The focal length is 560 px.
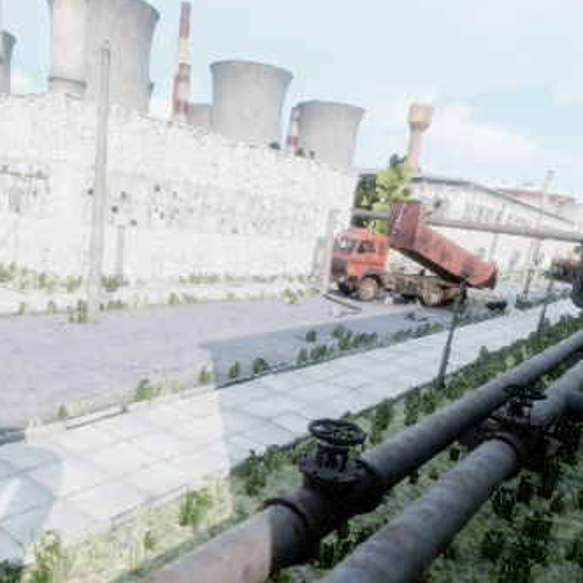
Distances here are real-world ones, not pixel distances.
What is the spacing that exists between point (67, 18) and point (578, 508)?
4734 cm

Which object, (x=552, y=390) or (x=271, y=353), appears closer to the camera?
(x=552, y=390)

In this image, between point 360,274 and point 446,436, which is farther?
point 360,274

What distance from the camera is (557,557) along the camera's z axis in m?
7.93

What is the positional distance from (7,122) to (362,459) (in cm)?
2578

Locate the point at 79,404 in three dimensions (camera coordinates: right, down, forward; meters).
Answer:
(-4.07, 2.18, 10.25)

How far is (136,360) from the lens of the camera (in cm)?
1454

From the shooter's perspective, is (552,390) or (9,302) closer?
(552,390)

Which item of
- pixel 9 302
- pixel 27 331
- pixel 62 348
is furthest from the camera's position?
pixel 9 302

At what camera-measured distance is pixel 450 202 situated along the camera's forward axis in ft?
228

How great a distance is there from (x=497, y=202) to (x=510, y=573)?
72.9 meters

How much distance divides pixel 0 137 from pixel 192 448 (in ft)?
75.6

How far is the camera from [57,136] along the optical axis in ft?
79.4

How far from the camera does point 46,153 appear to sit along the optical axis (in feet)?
80.9

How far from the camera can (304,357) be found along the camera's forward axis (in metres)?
17.1

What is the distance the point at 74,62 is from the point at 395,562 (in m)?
47.9

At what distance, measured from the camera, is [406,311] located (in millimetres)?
31528

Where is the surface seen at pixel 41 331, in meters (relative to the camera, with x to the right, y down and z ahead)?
(-7.52, 1.21, 16.18)

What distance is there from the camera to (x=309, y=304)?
29195 millimetres

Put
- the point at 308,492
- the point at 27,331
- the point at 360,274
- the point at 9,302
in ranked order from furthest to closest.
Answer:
1. the point at 360,274
2. the point at 9,302
3. the point at 27,331
4. the point at 308,492

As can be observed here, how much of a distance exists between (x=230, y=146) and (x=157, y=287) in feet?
33.1

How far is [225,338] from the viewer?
18804 mm

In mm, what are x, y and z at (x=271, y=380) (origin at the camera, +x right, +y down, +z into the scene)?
(-554, 2360, 14470)
